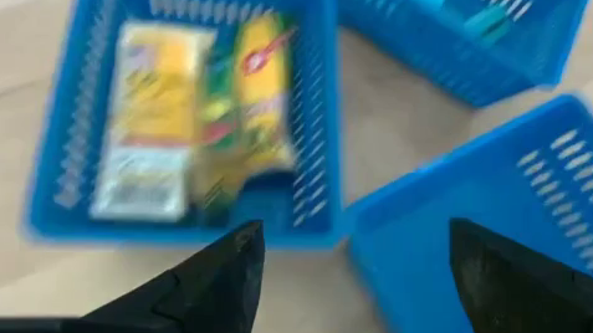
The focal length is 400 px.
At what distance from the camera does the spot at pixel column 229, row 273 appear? 7.8 cm
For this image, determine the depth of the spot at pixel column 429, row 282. 21.9 cm
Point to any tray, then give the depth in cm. column 78, row 121, 17.2 cm
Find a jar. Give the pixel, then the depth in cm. Not in frame
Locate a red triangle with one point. Red triangle not visible
